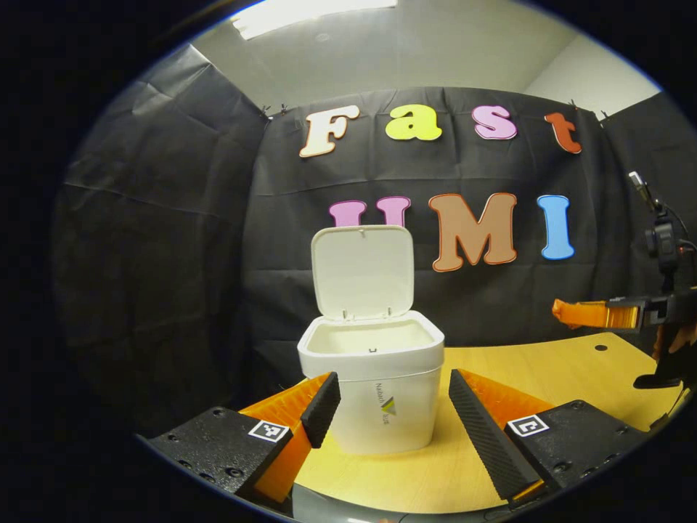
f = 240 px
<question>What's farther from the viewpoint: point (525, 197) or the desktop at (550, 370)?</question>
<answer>point (525, 197)</answer>
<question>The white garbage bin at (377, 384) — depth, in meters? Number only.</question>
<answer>0.260</answer>
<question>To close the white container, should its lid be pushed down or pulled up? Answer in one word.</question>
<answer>Down</answer>
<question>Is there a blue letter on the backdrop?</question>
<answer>Yes, a blue I</answer>
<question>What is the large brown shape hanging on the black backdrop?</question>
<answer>The letter M</answer>
